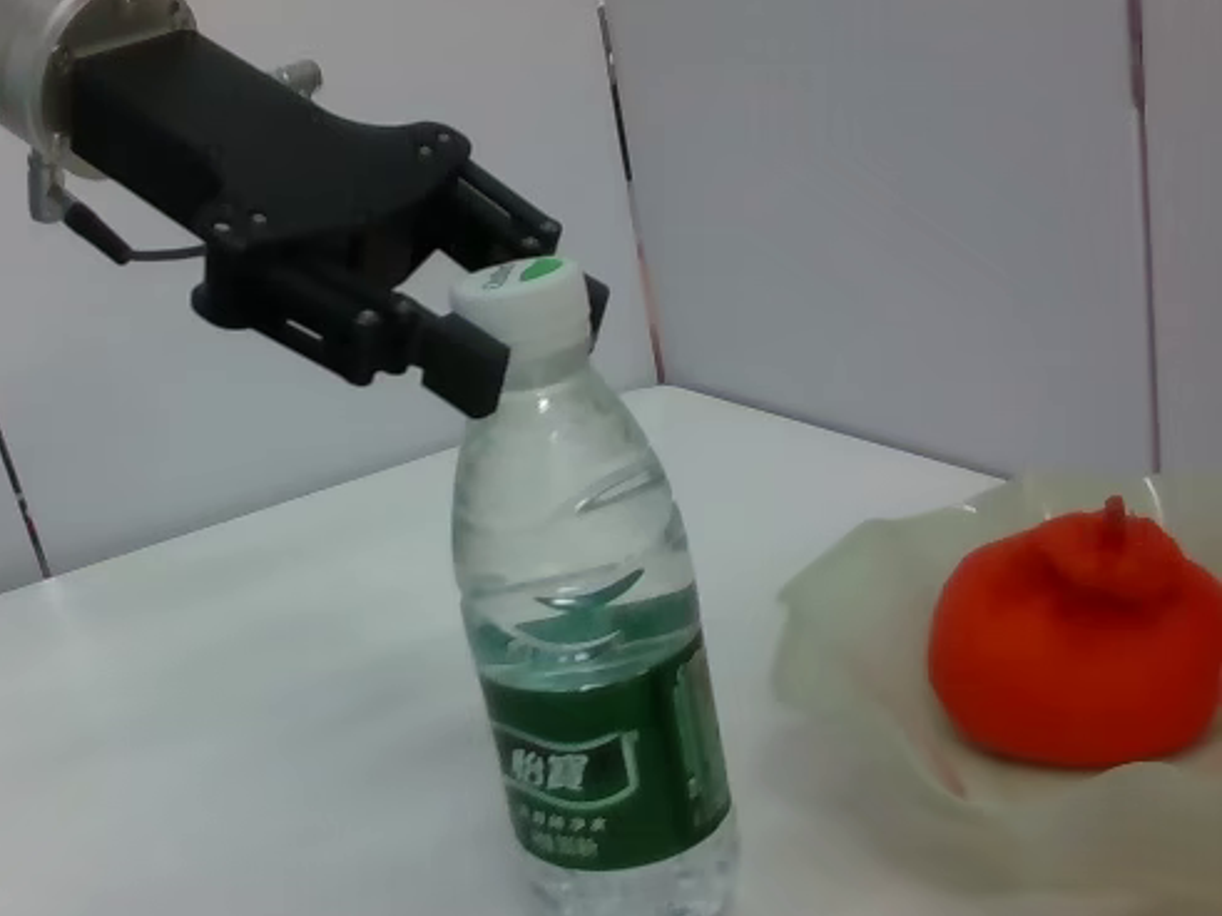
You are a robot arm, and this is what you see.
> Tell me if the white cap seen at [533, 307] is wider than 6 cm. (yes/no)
no
